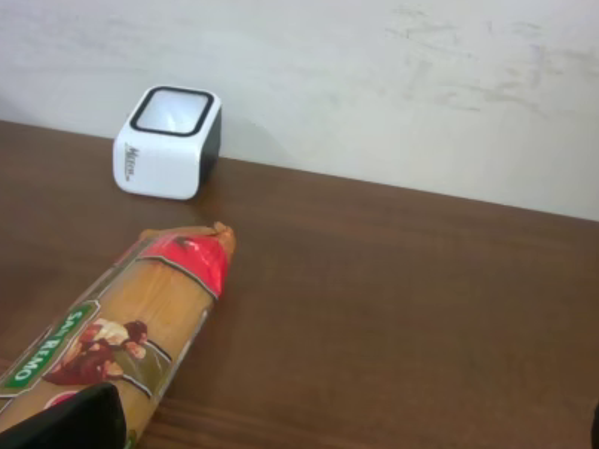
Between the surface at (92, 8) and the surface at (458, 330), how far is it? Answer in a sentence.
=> The straight-line distance between the surface at (458, 330) and the surface at (92, 8) is 55.4 centimetres.
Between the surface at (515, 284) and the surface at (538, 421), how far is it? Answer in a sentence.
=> The straight-line distance between the surface at (538, 421) and the surface at (515, 284) is 16.7 centimetres.
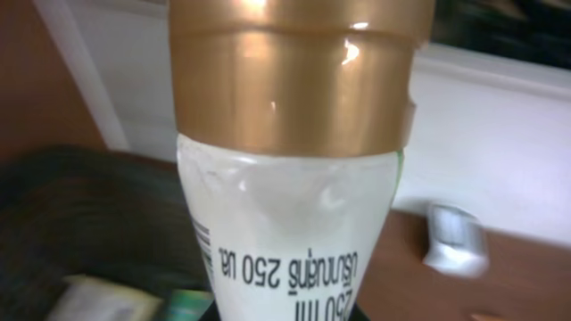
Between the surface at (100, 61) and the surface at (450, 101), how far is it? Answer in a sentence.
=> The straight-line distance between the surface at (450, 101) and the surface at (100, 61) is 66.3 centimetres.
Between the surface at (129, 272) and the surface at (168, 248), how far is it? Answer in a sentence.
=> The straight-line distance between the surface at (168, 248) and the surface at (129, 272) is 9.9 centimetres.
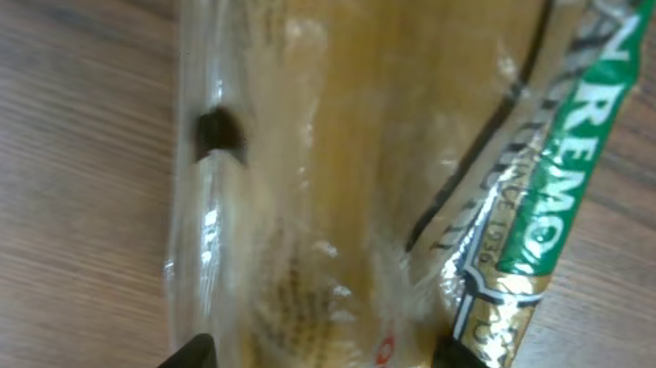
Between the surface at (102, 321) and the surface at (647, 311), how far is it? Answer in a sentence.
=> The straight-line distance between the surface at (647, 311) and the surface at (102, 321) is 18.0 centimetres.
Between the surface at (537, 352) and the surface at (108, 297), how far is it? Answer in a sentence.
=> The straight-line distance between the surface at (108, 297) and the surface at (537, 352) is 14.5 centimetres.
